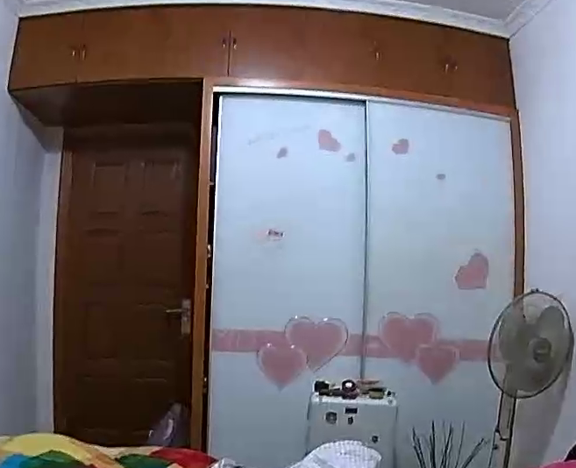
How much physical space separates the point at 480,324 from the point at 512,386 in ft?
1.829

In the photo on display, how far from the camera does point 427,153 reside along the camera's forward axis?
101.57 inches

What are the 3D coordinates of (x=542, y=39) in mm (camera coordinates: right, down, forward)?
(1241, -1017, 2333)

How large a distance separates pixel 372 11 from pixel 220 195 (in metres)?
1.246

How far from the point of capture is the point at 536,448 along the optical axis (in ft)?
7.084

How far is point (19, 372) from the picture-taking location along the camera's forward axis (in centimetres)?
262.9

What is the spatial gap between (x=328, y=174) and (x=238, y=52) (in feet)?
2.461

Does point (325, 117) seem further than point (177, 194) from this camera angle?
No

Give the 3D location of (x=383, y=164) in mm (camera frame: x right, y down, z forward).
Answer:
(456, -344, 2559)

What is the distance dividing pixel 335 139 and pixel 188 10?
999 millimetres

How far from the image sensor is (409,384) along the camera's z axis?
2402 mm

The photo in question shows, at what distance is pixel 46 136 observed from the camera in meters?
3.065

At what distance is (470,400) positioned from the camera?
7.873ft

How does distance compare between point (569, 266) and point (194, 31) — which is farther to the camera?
point (194, 31)

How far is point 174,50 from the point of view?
8.350ft

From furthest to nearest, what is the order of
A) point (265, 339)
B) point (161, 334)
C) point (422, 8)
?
point (161, 334), point (422, 8), point (265, 339)

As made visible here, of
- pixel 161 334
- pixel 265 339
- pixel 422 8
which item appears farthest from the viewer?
pixel 161 334

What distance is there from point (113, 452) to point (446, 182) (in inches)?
76.83

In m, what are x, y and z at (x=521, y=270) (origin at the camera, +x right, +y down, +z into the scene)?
(1.164, 0.132, 2.522)

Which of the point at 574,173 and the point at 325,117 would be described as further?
the point at 325,117

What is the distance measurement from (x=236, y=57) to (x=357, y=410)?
5.673ft

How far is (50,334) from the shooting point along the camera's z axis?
2928 millimetres

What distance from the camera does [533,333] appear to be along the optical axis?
194.6 cm
